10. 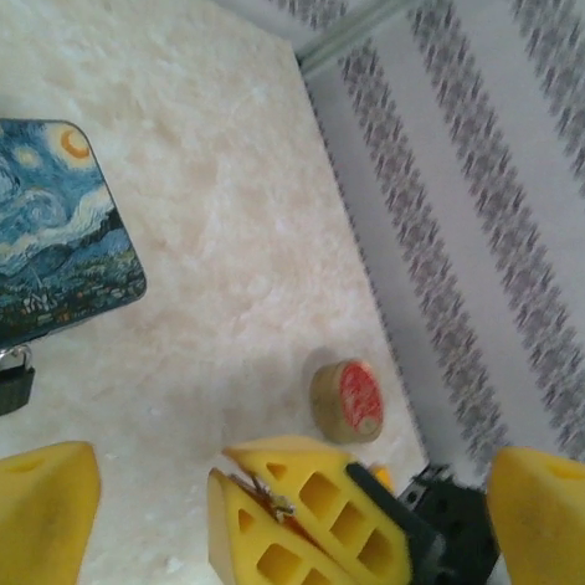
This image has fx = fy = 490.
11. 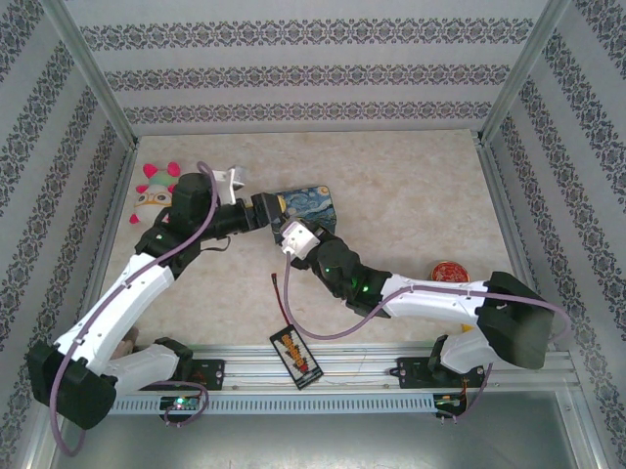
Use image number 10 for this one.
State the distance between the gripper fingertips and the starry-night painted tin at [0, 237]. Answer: ~24 centimeters
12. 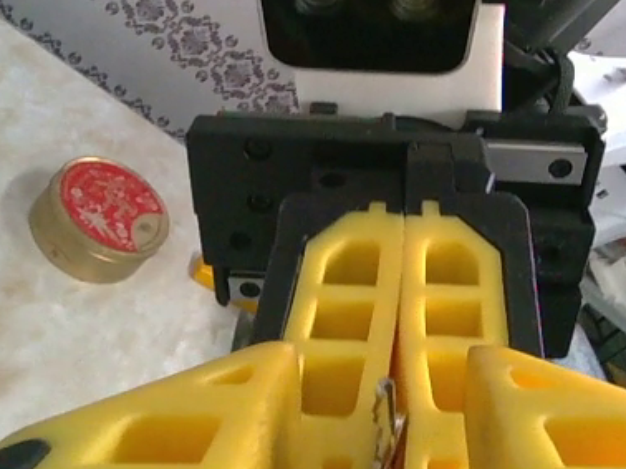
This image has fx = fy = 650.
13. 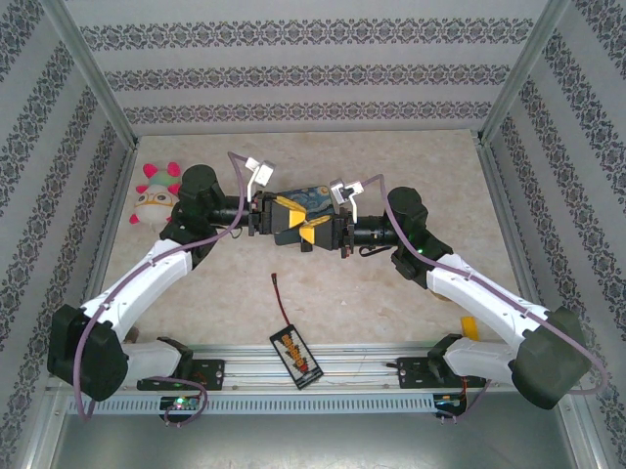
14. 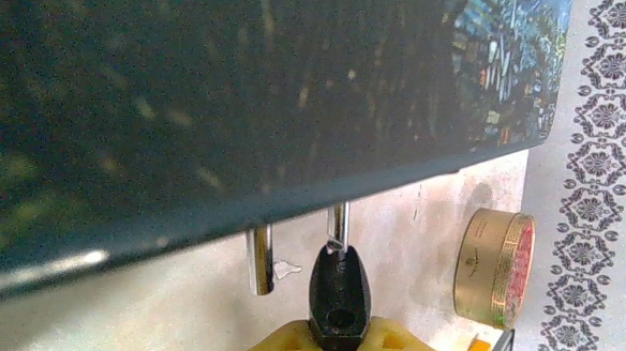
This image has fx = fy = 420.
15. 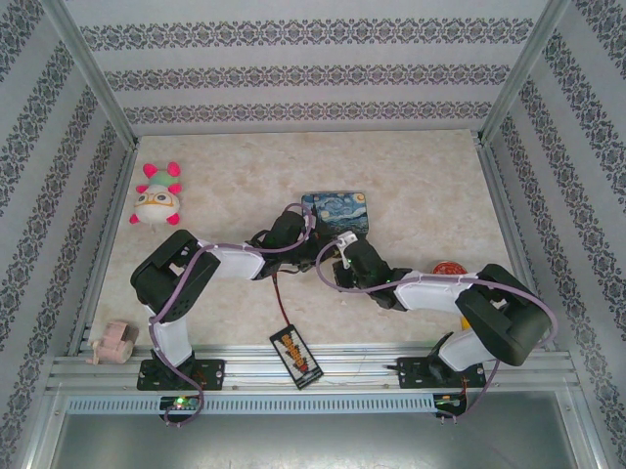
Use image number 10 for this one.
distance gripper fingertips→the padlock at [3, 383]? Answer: ~26 centimeters
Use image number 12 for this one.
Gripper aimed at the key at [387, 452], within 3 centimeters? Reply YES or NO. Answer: YES
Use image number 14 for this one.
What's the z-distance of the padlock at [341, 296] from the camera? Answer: ~9 centimeters
